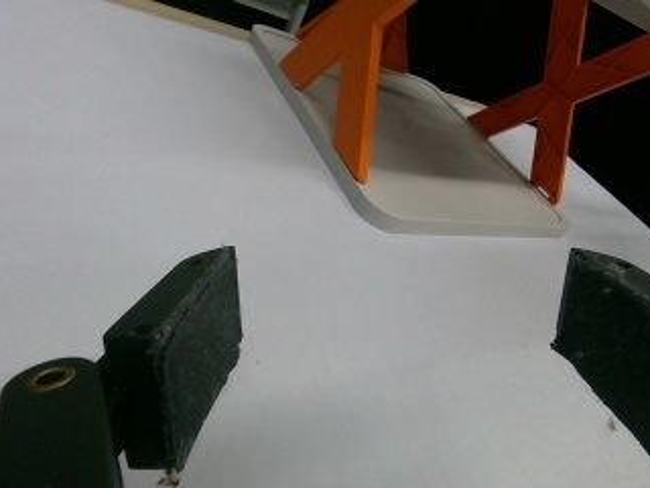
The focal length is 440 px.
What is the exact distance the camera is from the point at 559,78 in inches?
15.60

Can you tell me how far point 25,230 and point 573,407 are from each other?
0.259 m

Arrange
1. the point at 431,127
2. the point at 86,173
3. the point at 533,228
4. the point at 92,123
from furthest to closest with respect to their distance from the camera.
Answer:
the point at 431,127 > the point at 533,228 > the point at 92,123 > the point at 86,173

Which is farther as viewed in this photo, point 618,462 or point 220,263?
point 618,462

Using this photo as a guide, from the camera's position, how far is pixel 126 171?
21.2 cm

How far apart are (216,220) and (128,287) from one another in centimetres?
5.7

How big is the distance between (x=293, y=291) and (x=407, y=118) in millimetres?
267

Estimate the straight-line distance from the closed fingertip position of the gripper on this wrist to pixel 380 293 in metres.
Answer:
0.113

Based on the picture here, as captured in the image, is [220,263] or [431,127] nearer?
[220,263]

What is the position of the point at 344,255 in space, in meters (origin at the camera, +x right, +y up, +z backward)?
(0.011, -0.006, -0.234)

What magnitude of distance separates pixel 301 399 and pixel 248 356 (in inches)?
0.98

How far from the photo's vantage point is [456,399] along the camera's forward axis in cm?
19.1

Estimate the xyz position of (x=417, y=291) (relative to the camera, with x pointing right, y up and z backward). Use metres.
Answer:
(0.050, -0.026, -0.236)

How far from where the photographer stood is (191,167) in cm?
23.3

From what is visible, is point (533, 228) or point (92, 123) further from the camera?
point (533, 228)

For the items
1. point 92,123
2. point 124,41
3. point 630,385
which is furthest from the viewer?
point 124,41

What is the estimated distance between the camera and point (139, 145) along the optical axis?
229mm

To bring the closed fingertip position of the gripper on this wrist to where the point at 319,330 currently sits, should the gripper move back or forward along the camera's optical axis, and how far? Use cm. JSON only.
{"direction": "forward", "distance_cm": 7.6}

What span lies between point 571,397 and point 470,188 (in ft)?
0.598

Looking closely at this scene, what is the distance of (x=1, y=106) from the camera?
0.209 metres

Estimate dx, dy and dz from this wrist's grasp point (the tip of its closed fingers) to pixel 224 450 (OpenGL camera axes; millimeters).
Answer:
(-50, -56, -26)

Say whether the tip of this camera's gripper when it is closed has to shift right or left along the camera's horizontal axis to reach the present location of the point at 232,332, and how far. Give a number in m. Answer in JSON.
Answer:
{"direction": "left", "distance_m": 0.039}

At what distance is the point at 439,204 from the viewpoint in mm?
308

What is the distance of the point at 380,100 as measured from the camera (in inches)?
16.26

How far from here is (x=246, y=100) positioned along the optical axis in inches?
12.37

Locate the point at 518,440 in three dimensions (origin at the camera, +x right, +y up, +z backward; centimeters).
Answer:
(8.6, -8.7, -18.9)

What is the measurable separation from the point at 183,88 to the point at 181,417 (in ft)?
0.855
